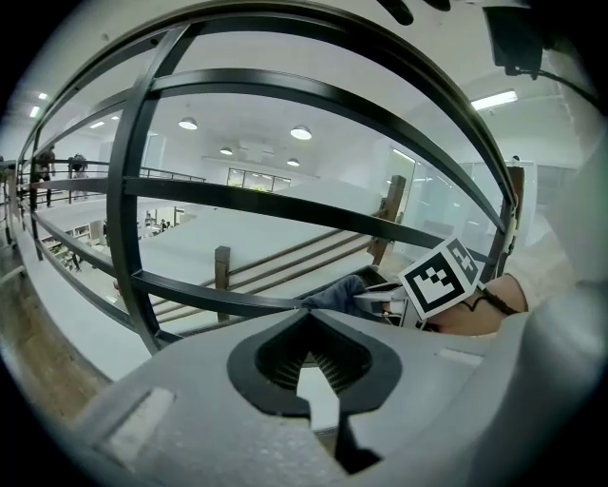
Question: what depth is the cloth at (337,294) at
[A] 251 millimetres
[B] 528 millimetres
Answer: A

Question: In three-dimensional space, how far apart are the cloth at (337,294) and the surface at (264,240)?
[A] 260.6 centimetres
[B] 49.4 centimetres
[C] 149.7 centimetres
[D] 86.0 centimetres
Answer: C

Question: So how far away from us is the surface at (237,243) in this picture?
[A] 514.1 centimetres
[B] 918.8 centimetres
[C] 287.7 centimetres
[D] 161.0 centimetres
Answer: D

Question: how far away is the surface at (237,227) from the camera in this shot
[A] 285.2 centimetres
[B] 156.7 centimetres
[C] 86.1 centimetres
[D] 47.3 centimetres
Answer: B

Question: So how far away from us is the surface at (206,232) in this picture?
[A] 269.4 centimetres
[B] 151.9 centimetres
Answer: B

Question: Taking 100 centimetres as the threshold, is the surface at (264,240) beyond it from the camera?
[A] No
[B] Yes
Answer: B

